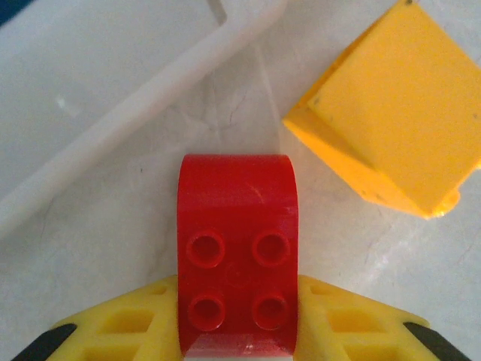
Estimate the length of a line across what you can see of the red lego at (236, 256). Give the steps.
True span ≈ 3.0 cm
Edges: (178, 256), (297, 256)
Apparent span = 297 − 178 = 119 px
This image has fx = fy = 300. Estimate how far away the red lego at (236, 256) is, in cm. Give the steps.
Depth = focal length × true span / apparent span = 300 × 3.0 / 119 = 7.6 cm
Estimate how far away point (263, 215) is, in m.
0.074
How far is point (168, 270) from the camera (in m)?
0.097
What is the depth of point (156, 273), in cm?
9.7
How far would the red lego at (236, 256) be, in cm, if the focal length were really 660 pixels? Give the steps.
Depth = focal length × true span / apparent span = 660 × 3.0 / 119 = 16.6 cm
